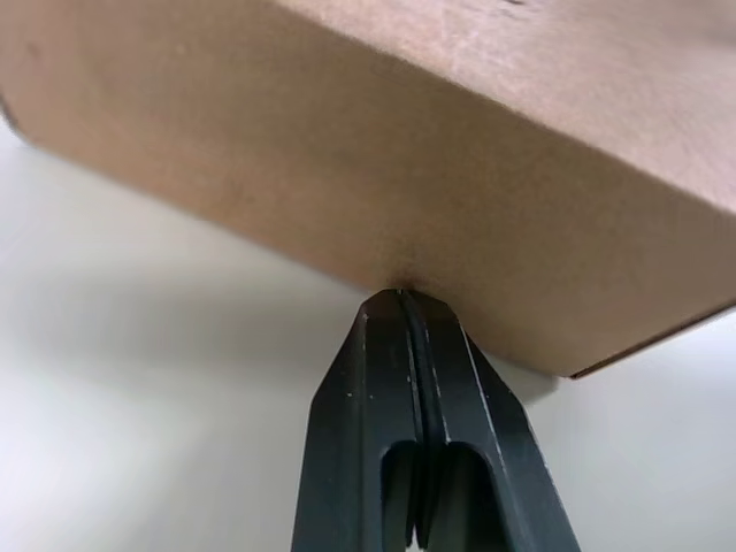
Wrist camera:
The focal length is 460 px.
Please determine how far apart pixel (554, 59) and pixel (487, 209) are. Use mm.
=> 23 mm
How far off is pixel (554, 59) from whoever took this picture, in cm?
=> 6.2 cm
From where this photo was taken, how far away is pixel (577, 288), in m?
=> 0.074 m
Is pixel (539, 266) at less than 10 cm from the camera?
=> yes
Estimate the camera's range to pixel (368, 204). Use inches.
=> 2.9 in
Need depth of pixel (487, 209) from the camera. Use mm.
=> 66 mm
